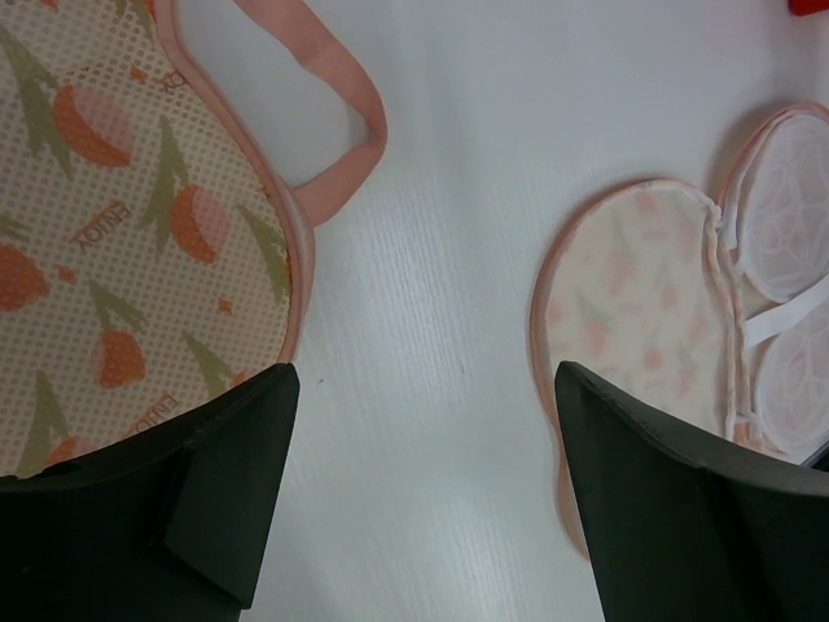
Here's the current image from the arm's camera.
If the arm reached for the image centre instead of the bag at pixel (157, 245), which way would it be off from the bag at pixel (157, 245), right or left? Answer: right
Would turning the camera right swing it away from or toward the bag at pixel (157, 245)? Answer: away from
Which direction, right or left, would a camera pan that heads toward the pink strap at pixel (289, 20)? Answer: left
